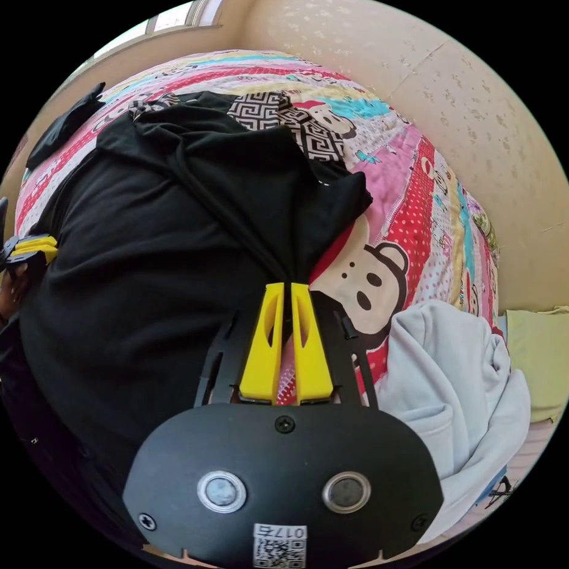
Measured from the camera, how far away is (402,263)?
0.23 meters

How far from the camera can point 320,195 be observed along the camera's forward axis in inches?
7.98

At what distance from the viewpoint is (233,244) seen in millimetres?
165

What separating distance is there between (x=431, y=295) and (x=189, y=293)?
37.6cm

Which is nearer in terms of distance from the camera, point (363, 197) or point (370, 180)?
point (363, 197)

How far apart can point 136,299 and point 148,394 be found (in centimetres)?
9.1

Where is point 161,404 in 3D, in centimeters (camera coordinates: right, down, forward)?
(-11.6, 11.0, 11.0)

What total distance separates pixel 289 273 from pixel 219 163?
6.30 inches

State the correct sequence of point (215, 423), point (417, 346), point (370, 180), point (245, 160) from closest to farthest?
point (215, 423) → point (417, 346) → point (245, 160) → point (370, 180)

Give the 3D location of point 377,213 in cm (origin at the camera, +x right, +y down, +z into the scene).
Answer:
(15.5, -12.0, 24.8)

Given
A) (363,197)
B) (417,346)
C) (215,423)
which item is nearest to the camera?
(215,423)

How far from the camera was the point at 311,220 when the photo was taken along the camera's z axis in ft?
0.63

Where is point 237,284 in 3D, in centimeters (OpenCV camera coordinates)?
(-4.5, 0.0, 16.1)

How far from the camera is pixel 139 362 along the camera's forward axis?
0.11m

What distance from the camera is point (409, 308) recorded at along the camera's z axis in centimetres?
16.5

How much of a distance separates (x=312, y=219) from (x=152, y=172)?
21.0cm

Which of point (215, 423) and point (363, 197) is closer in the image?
point (215, 423)

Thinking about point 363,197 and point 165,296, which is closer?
point 165,296

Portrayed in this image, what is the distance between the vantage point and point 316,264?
19.5cm

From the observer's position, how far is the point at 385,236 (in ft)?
0.79

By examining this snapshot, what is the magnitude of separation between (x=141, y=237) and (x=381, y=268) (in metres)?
0.29

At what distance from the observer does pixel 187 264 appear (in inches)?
5.81
